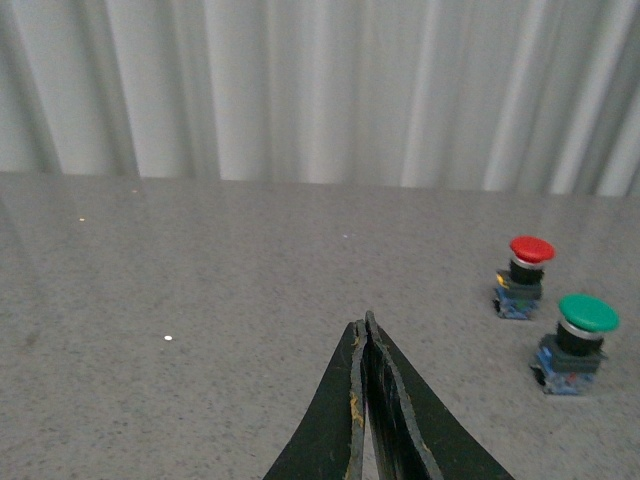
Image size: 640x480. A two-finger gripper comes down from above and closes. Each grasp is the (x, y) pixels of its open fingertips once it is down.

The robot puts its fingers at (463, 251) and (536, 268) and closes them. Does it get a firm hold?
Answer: No

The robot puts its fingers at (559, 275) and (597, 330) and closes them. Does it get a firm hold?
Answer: No

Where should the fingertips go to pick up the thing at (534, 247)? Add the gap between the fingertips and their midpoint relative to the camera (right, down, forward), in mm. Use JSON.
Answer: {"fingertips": [[504, 260], [545, 288]], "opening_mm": 50, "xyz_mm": [190, 26, 370]}

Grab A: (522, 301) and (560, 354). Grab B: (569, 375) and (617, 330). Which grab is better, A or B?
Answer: B

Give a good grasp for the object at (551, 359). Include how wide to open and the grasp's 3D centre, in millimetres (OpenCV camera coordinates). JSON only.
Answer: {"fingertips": [[533, 323], [623, 360]], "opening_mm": 60, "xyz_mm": [192, 71, 296]}

